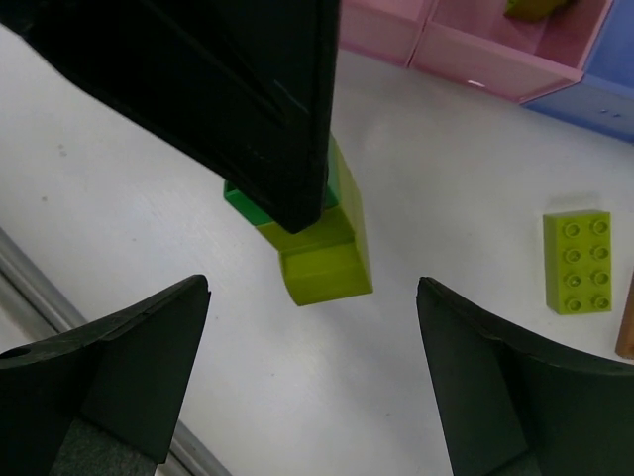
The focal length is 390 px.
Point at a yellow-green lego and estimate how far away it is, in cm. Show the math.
Pixel: (578, 243)
Edge pixels: (576, 211), (580, 313)
Apparent size = sqrt((580 - 576)**2 + (313 - 211)**2) = 102 px
Real size ~ 6.3 cm
Distance from the camera = focal length * real size / apparent size = 390 * 6.3 / 102 = 24.1 cm
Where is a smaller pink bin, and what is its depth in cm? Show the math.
Pixel: (516, 59)
Edge pixels: (415, 51), (588, 51)
Apparent size = 588 - 415 = 173 px
Real size ~ 8.0 cm
Distance from the camera = focal length * real size / apparent size = 390 * 8.0 / 173 = 18.0 cm
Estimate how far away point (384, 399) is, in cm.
28.9
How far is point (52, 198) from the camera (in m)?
0.289
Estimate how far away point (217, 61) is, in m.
0.082
